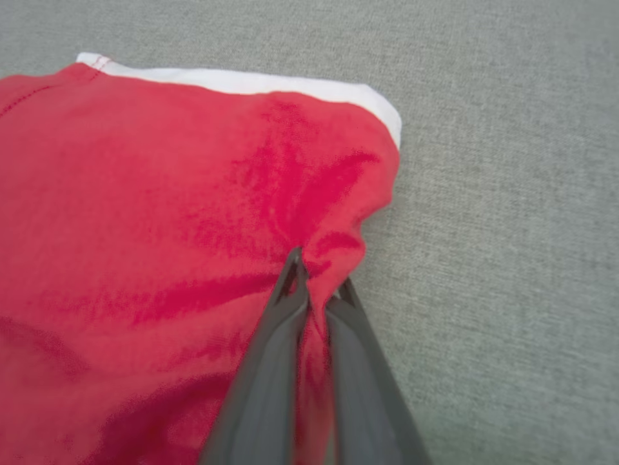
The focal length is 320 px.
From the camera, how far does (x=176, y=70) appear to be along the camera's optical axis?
156 mm

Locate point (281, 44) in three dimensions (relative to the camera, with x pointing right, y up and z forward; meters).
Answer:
(-0.014, 0.096, 0.160)

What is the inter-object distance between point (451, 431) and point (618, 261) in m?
0.08

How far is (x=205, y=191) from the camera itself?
4.84 inches

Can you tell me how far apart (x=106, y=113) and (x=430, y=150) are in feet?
0.47

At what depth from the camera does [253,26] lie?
16.8cm

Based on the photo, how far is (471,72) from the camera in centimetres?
14.2

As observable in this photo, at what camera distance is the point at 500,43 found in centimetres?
14.8

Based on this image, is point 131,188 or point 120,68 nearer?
point 131,188

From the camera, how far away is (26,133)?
0.457 feet

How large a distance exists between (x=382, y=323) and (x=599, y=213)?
87mm

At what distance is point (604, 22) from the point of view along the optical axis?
0.15 m

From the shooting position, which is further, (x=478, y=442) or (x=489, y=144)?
(x=489, y=144)

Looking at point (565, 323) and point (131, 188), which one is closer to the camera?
point (565, 323)

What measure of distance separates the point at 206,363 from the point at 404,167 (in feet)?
0.33

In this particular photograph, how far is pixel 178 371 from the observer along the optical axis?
0.327ft

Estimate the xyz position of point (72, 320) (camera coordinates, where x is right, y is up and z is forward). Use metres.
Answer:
(-0.086, -0.032, 0.111)

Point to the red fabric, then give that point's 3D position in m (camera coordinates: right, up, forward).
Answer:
(115, 227), at (-0.076, 0.002, 0.121)
